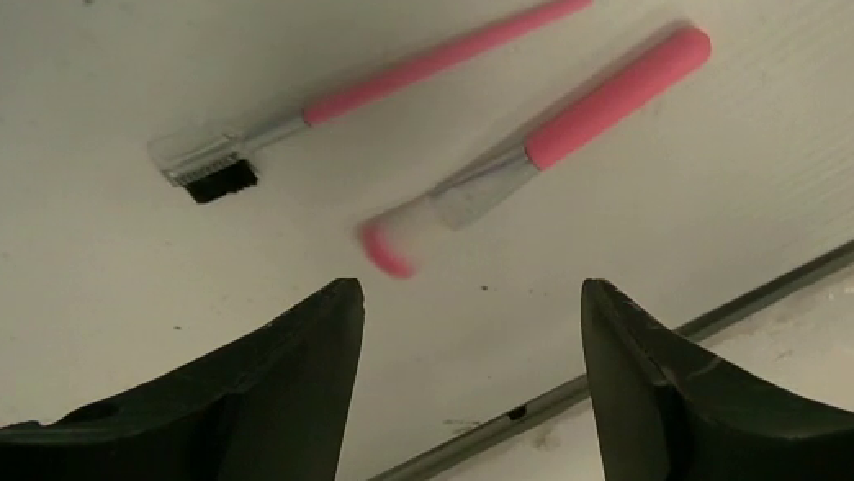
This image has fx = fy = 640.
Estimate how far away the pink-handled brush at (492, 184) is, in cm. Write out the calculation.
Physical size ~ 12.6 cm
Opposite edges: (372, 259), (710, 51)
Size in the image = sqrt((710 - 372)**2 + (259 - 51)**2) = 397 px
Depth = focal length * physical size / size in the image = 640 * 12.6 / 397 = 20.3 cm
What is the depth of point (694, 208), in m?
0.216
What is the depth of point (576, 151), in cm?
19.9
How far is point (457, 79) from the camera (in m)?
0.180
